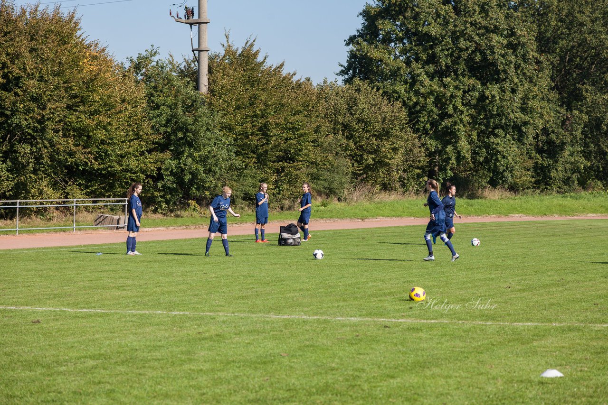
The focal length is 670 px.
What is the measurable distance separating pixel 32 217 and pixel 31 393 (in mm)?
23157

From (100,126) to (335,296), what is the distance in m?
20.4

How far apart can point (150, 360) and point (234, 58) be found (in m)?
31.5

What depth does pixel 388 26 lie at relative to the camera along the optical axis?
166ft

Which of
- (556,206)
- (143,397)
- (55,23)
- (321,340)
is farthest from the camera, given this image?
(556,206)

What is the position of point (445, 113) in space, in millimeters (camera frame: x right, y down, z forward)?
(10331, -6490, 49125)

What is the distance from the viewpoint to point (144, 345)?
7672 millimetres

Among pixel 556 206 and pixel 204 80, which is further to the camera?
pixel 556 206

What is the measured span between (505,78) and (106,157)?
31137 mm

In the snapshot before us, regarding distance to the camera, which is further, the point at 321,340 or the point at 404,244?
the point at 404,244

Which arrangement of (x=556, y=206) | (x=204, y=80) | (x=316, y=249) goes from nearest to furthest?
(x=316, y=249) < (x=204, y=80) < (x=556, y=206)

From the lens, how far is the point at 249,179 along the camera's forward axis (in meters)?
34.5

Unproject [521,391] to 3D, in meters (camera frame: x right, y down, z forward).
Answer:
(1.93, 1.67, 5.97)

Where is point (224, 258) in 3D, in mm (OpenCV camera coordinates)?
(-2039, 1431, 17281)

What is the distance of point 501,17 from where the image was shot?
4869 cm

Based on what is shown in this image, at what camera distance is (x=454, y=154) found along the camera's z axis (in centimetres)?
4869

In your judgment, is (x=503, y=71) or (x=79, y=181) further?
(x=503, y=71)

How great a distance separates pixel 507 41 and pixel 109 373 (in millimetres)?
47098

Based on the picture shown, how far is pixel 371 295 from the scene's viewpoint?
36.3 ft

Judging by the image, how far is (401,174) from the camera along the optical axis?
156 ft

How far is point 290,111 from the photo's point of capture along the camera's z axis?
37344mm

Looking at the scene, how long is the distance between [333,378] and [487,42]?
45.7 m

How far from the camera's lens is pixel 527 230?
2798 centimetres
